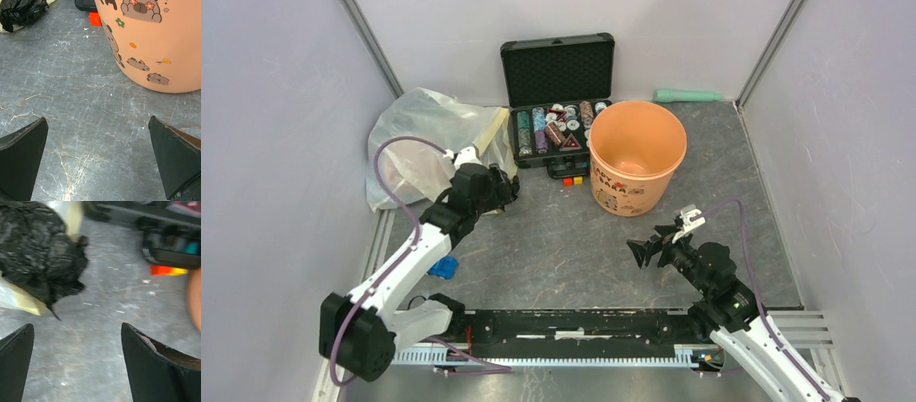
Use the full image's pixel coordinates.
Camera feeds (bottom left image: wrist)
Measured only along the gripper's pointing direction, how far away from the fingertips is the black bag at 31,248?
5.1 in.

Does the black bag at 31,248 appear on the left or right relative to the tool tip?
Left.

